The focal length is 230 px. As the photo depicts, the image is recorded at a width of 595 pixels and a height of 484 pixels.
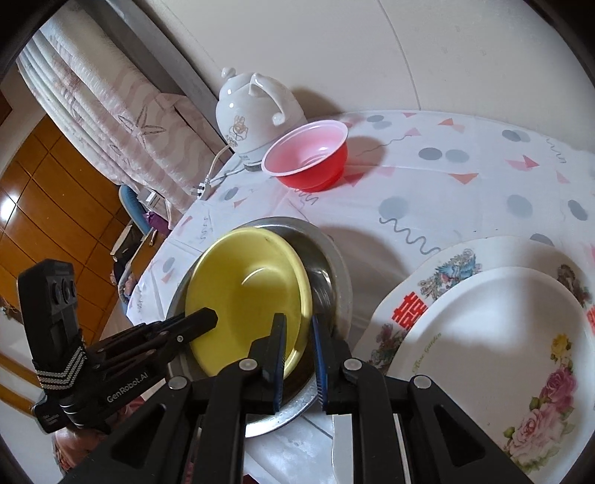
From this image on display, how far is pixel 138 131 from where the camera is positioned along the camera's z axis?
38.7cm

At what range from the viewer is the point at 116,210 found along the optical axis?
90.37 inches

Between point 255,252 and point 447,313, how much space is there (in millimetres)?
147

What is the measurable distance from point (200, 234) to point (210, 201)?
9.5 cm

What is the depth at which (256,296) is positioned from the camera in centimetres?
19.1

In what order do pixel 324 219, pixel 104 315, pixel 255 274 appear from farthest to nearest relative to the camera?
pixel 104 315, pixel 324 219, pixel 255 274

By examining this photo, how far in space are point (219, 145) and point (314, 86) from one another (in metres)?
0.339

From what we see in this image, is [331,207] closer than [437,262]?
No

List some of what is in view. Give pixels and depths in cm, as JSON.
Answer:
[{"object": "plate", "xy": [249, 294], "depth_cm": 19.4}]

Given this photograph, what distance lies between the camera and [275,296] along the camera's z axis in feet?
0.597

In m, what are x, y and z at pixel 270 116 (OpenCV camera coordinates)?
(-0.040, -0.226, 0.307)

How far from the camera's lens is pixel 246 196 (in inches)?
13.78

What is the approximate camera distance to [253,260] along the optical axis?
0.624 feet

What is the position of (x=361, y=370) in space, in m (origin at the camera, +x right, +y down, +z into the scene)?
(0.024, 0.040, 0.074)

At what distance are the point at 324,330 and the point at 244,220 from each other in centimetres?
24.1

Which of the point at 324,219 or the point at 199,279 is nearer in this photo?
the point at 199,279

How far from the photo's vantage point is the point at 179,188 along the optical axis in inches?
25.32

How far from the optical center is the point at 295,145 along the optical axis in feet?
0.971
